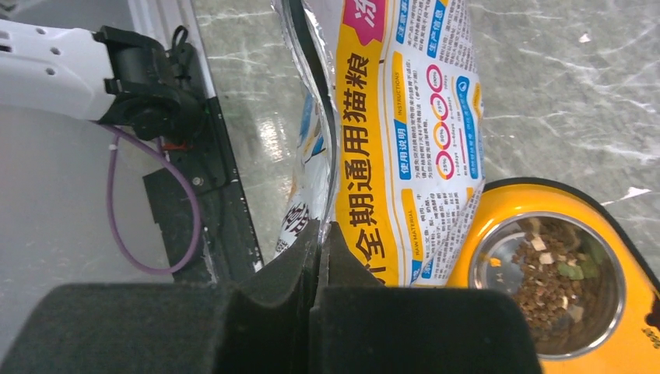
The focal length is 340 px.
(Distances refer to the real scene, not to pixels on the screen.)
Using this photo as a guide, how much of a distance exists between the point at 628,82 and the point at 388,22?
1.130 ft

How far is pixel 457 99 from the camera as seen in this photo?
23.0 centimetres

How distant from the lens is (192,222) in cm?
42.7

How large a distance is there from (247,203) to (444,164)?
276 mm

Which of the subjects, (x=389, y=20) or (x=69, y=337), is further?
(x=389, y=20)

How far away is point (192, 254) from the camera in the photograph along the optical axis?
42.1 cm

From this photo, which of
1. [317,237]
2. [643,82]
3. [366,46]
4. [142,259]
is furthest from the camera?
[142,259]

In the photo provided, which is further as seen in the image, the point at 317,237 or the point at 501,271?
the point at 501,271

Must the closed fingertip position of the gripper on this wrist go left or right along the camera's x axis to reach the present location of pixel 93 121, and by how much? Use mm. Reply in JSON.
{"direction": "left", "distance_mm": 217}

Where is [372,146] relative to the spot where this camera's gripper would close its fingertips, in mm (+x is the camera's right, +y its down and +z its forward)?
(25, -39, 31)

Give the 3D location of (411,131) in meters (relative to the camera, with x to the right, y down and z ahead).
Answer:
(0.044, -0.032, 0.199)

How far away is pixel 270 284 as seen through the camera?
7.8 cm

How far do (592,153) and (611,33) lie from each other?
0.137 metres

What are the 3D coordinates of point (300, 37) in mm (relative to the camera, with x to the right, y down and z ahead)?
(-12, -51, 115)

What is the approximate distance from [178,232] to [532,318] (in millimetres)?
421

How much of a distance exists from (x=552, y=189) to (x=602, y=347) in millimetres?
154

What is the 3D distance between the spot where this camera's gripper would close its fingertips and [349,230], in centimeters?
2.3

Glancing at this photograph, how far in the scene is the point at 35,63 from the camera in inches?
9.75

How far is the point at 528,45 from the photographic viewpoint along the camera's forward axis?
0.385m

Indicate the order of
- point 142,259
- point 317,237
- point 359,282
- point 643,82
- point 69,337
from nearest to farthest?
point 69,337 < point 359,282 < point 317,237 < point 643,82 < point 142,259

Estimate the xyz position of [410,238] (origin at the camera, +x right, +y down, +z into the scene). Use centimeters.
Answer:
(4.4, 3.1, 19.8)

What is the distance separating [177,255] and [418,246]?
342 mm

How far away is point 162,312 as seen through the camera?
31mm

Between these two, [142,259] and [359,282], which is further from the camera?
[142,259]

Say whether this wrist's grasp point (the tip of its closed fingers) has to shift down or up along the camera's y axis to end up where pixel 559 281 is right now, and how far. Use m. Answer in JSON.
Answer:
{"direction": "down", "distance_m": 0.080}

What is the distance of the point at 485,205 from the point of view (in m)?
0.353

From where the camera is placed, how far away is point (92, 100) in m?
0.283
